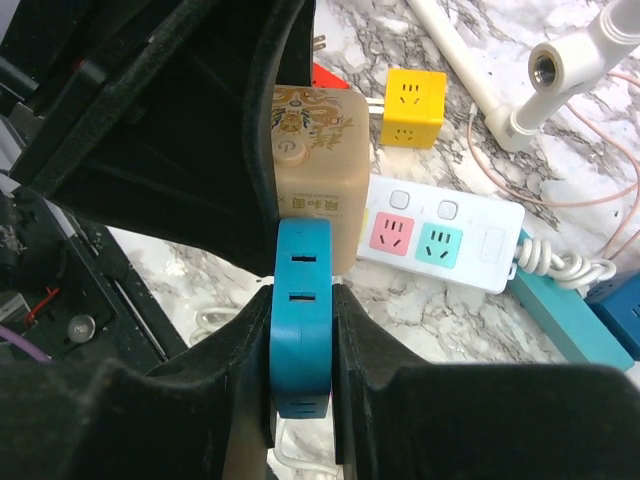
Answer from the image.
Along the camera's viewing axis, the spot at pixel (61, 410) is 1.2 inches out.
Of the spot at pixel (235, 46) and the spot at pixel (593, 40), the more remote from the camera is the spot at pixel (593, 40).
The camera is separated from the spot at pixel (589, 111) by 17.1 inches.
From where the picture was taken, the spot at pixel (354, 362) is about 3.0 inches away.
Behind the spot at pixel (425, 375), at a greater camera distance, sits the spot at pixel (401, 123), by 14.1 inches.
